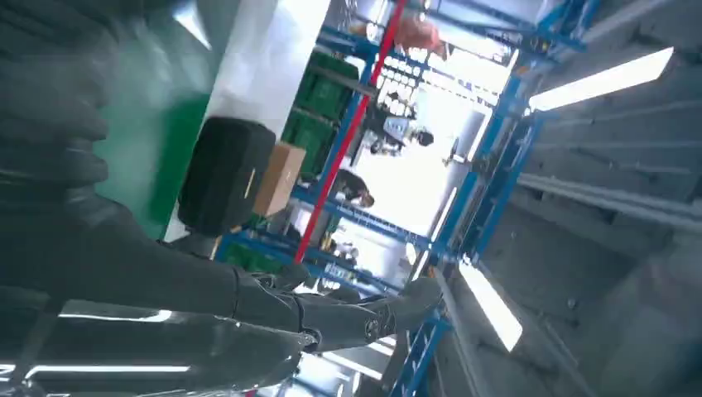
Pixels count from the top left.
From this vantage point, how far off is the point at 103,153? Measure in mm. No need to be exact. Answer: 475 millimeters
